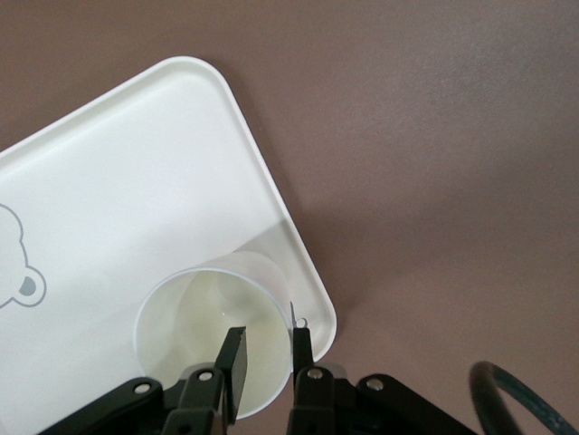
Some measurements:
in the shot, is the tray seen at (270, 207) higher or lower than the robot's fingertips higher
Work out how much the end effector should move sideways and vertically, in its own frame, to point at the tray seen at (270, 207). left: 0.002 m, then up: 0.058 m
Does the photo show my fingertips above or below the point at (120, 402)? above
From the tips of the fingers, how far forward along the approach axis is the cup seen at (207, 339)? 0.052 m
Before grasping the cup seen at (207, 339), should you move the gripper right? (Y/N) N
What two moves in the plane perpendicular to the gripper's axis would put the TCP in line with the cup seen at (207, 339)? left: 0.041 m, then down: 0.021 m
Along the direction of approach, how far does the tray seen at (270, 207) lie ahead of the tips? 0.078 m
